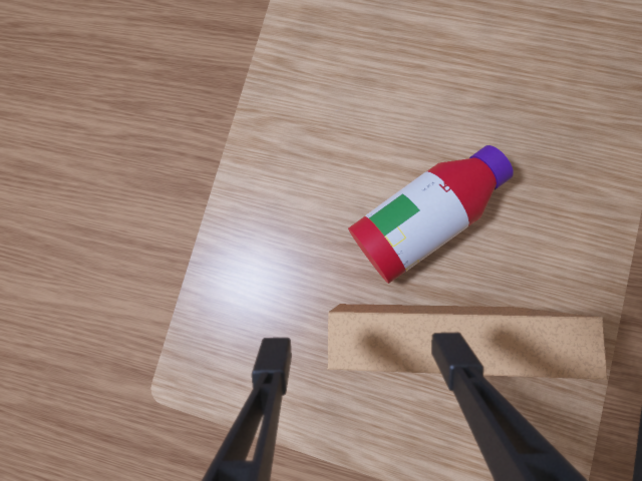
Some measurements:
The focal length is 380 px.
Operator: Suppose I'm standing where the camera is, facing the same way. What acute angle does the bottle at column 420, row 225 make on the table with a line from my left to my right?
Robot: roughly 35°
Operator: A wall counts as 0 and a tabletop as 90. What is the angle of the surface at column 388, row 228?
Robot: roughly 78°
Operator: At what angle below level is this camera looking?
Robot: roughly 81°
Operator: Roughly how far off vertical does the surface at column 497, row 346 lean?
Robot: roughly 90°
